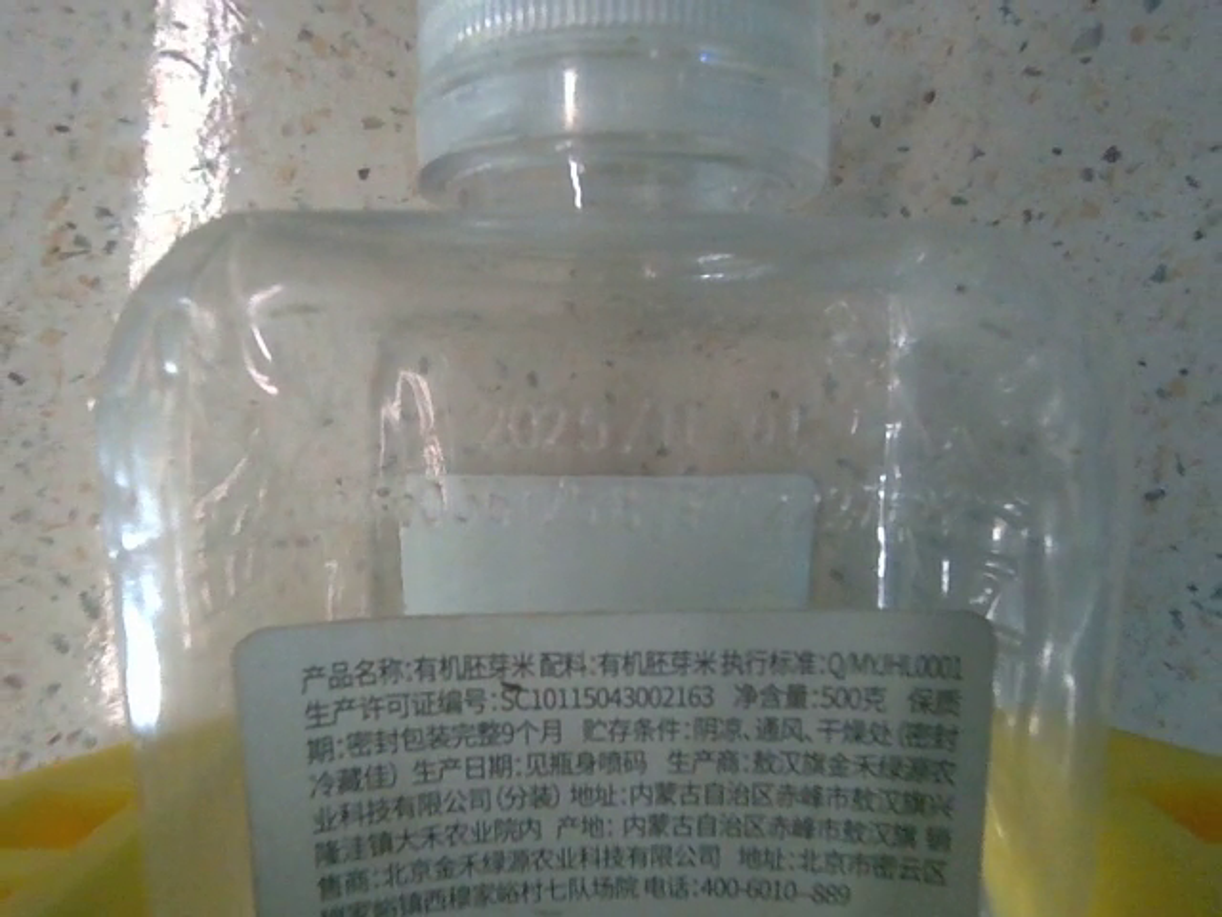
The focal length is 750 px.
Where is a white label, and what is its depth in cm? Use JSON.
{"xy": [749, 763], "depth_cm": 5.9}
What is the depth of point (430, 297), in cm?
10.7
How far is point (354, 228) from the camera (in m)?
0.106
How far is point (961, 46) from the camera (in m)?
0.108
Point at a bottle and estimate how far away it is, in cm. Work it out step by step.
Position in the image: (816, 535)
Edges: (102, 458), (1125, 458)
Size in the image = 1125 - 102 = 1023 px
Actual size ≈ 15.7 cm
Depth = focal length × actual size / size in the image = 750 × 15.7 / 1023 = 11.5 cm
